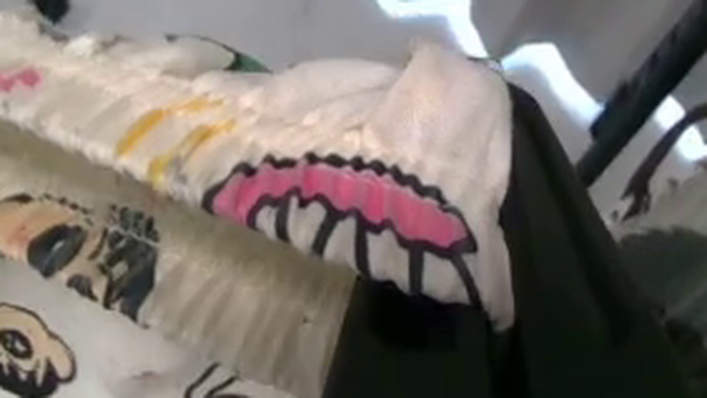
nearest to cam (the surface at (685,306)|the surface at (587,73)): the surface at (685,306)
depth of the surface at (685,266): 35.1 inches
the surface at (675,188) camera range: 27.4 inches
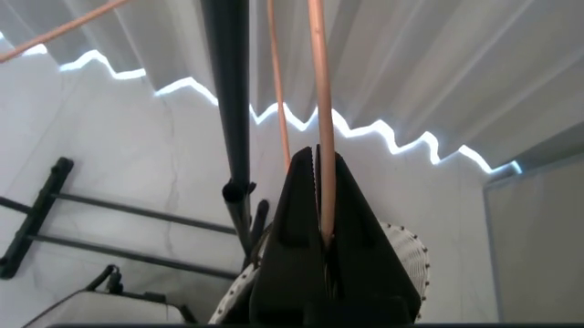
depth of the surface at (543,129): 35.2 inches
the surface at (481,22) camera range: 26.1 inches
